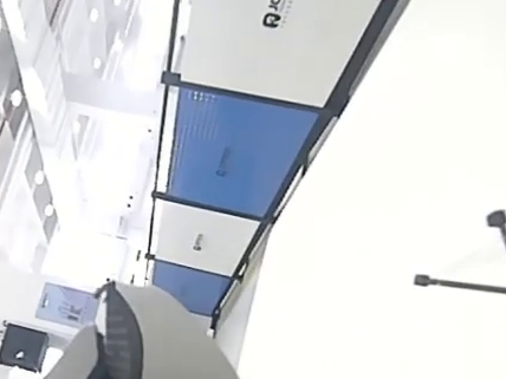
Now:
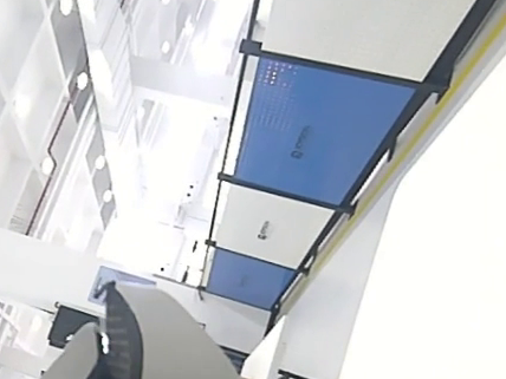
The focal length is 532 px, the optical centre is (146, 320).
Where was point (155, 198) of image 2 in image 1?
[96, 210]
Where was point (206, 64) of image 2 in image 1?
[137, 79]
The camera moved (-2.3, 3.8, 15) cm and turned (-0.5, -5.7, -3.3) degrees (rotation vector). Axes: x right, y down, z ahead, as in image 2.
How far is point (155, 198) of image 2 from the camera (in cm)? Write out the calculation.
Match in image 1: (96, 210)
Lens distortion: small
Corrected for the turn = (96, 210) rotated by (0.5, 5.7, 3.3) degrees = (156, 204)
Disparity in y = 204 - 198 = 6 px, too small to triangulate
Depth: about 576.3 cm
